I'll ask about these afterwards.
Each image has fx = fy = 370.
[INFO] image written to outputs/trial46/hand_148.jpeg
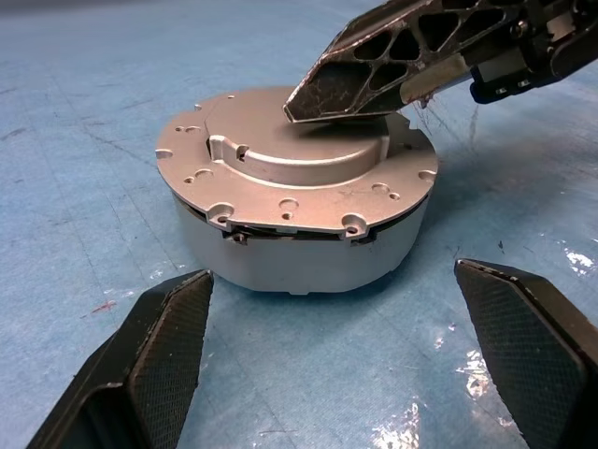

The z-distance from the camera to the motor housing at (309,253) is 0.105 metres.
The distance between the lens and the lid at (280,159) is 0.111 metres.
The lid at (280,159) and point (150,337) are 0.063 metres apart.
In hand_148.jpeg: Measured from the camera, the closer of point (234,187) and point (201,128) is point (234,187).
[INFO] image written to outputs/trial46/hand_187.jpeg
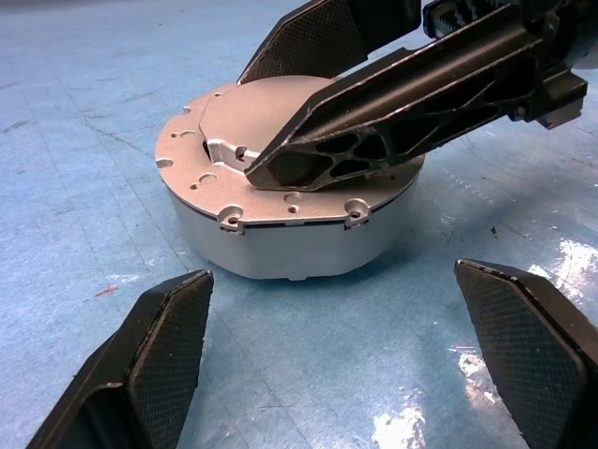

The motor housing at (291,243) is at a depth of 0.106 metres.
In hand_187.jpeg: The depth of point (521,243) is 0.147 metres.
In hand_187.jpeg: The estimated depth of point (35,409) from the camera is 0.098 metres.
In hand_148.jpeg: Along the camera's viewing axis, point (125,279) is 0.132 metres out.
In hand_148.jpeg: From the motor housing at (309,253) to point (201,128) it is 0.068 metres.
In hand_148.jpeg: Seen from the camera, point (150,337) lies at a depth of 0.067 metres.
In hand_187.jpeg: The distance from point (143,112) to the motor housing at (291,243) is 0.163 metres.
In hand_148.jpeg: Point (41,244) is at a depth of 0.142 metres.
